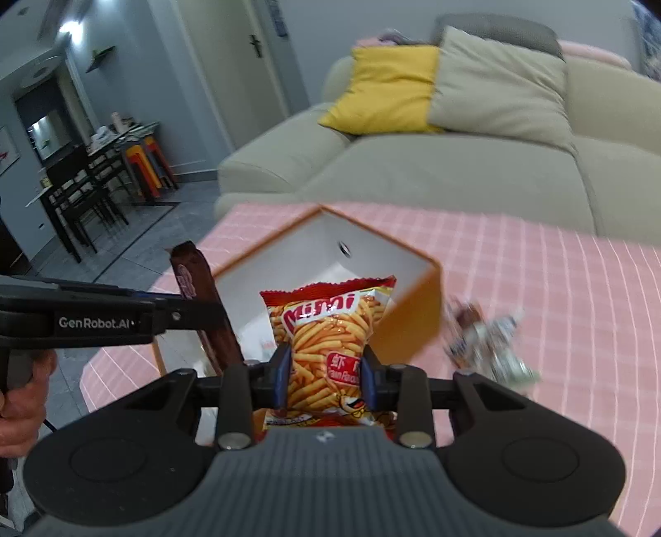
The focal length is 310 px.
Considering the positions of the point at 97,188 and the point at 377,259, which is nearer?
the point at 377,259

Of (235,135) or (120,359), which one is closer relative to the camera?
(120,359)

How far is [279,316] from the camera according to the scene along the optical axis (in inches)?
5.50

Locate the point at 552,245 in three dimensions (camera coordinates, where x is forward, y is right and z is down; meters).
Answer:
(0.412, 0.374, -0.054)

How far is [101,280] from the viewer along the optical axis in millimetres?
1654

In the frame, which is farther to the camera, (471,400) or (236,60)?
(236,60)

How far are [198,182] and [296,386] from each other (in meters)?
2.579

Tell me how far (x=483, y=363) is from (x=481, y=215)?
1.116ft

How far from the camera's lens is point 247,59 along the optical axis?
212.5 cm

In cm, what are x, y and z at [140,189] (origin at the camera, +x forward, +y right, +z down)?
(227.4, -163.9, -77.9)

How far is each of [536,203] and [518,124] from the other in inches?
12.57

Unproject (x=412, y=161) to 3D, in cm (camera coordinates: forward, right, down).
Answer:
(71.2, 21.2, -29.1)

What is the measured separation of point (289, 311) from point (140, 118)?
9.857ft

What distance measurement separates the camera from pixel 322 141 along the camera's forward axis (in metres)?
0.917

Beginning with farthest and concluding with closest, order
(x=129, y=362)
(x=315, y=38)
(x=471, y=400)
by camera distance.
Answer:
(x=315, y=38), (x=129, y=362), (x=471, y=400)

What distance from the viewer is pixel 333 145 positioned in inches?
36.27

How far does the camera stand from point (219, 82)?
1977mm

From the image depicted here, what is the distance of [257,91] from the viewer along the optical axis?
2.337 m

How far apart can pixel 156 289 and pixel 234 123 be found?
211.7 centimetres

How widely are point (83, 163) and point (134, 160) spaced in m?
0.456

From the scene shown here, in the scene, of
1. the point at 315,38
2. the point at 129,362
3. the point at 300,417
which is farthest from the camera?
the point at 315,38

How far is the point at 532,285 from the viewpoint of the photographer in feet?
1.214

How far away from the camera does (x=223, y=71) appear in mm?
1968
